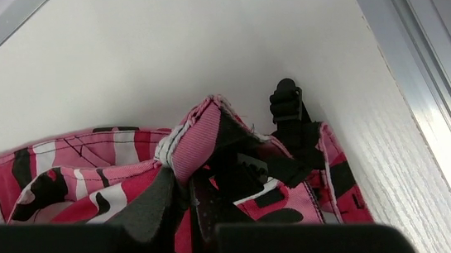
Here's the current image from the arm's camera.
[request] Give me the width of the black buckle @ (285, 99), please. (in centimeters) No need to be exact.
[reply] Approximately 2 cm.
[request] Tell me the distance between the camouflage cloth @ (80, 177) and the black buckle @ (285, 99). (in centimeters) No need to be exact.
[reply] It's about 16 cm.
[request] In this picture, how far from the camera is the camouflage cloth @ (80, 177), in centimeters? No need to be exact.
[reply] Roughly 24 cm.
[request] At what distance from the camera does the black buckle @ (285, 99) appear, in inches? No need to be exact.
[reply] Its depth is about 8 in.
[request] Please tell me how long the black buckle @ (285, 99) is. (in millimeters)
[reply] around 27 mm
